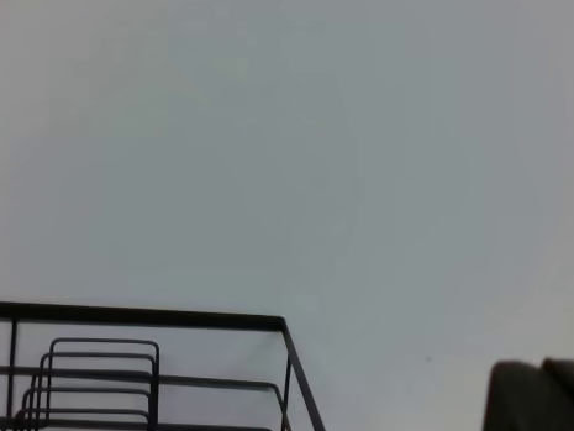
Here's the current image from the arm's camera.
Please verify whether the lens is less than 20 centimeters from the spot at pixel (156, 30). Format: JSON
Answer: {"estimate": false}
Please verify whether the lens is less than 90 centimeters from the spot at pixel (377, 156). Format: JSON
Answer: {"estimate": true}
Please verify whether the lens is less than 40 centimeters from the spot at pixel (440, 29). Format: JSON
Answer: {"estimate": false}
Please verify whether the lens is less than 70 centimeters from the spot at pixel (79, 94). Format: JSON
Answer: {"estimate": true}
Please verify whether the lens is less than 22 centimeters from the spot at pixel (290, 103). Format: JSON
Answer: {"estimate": false}
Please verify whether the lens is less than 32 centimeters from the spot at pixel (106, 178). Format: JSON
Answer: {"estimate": false}
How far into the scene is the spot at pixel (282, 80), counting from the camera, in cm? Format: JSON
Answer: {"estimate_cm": 50.8}
